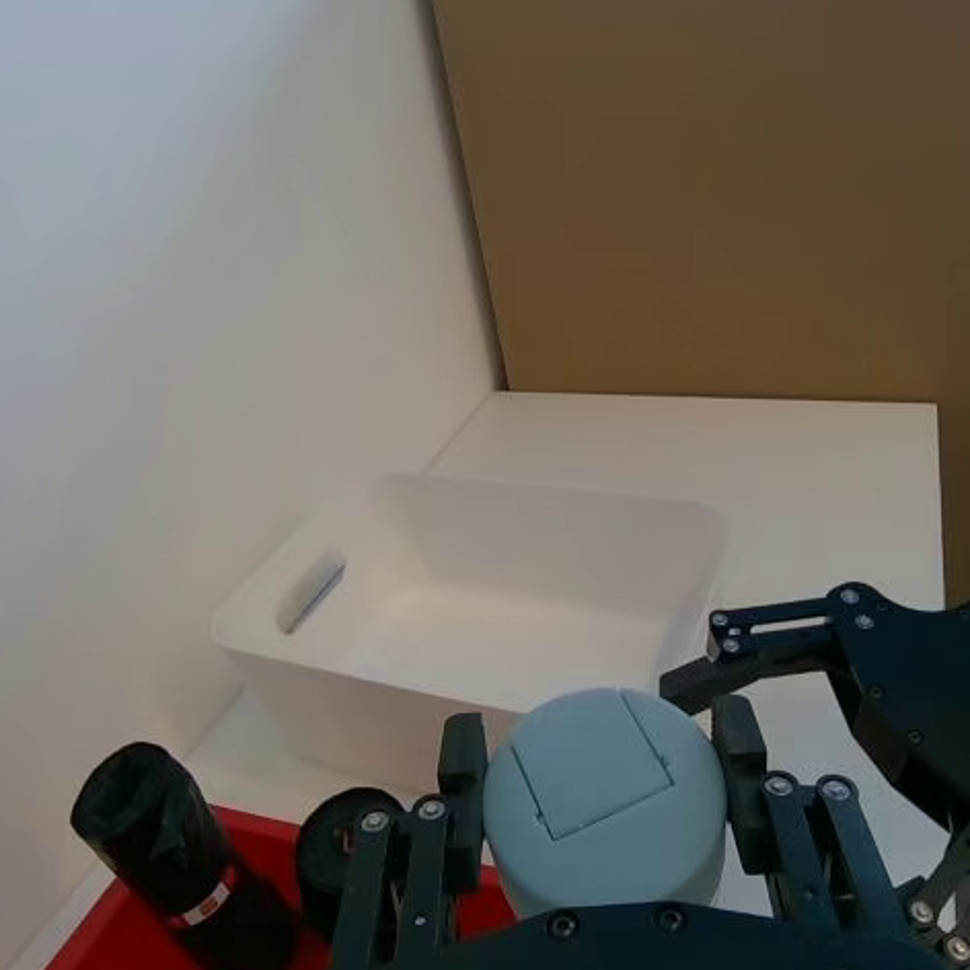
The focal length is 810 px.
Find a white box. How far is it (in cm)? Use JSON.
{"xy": [436, 597], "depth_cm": 66.1}
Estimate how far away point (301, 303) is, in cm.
66.3
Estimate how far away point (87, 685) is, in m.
0.494
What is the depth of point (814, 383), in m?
0.862
